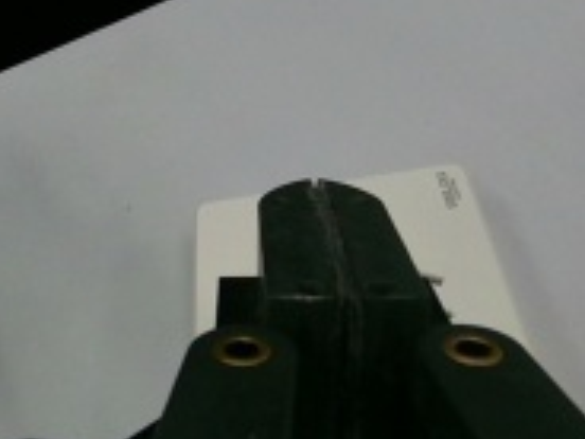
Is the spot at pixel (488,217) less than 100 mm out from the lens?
No
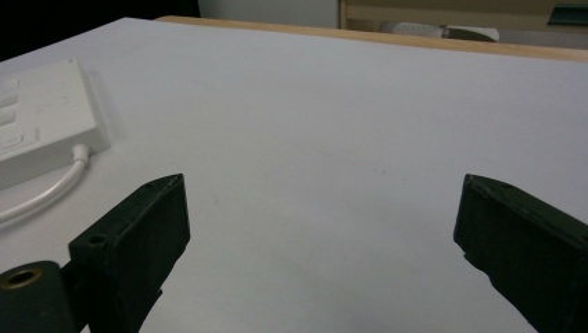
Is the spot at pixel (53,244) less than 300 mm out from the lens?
Yes
